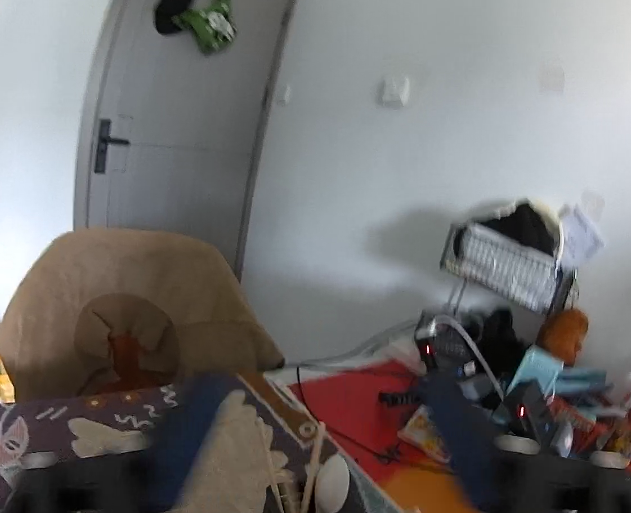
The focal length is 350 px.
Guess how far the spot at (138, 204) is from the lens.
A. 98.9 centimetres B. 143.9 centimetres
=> B. 143.9 centimetres
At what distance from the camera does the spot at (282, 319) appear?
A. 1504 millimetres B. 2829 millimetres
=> A. 1504 millimetres
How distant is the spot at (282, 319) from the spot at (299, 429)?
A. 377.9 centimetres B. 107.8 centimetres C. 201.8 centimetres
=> B. 107.8 centimetres
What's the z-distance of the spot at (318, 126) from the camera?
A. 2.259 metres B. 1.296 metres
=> B. 1.296 metres
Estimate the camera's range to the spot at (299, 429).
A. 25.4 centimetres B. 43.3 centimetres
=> B. 43.3 centimetres
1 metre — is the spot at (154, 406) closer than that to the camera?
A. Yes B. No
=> A. Yes
